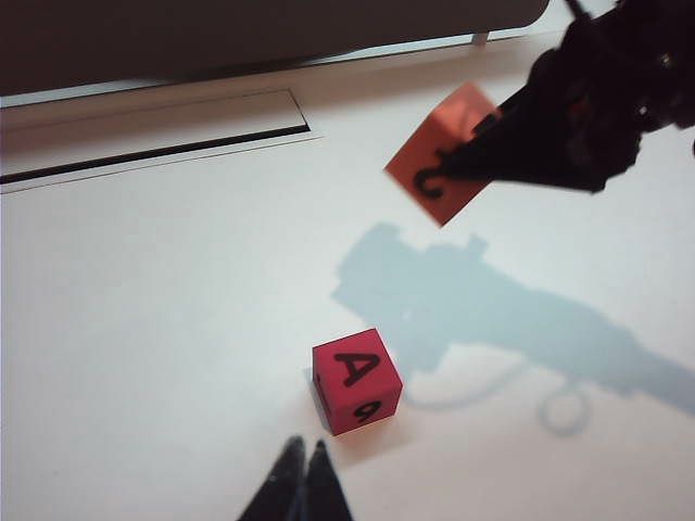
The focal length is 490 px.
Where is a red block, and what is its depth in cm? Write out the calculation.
Pixel: (358, 384)
Endpoints: (342, 339), (371, 421)
Span in the image = sqrt((371 - 342)**2 + (421 - 339)**2) = 87 px
Actual span ~ 6.6 cm
Depth = focal length * actual span / span in the image = 490 * 6.6 / 87 = 37.2 cm
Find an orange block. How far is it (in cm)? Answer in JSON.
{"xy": [450, 124], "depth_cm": 25.9}
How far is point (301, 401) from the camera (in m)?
0.388
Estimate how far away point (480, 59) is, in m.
0.747
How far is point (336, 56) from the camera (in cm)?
72.4
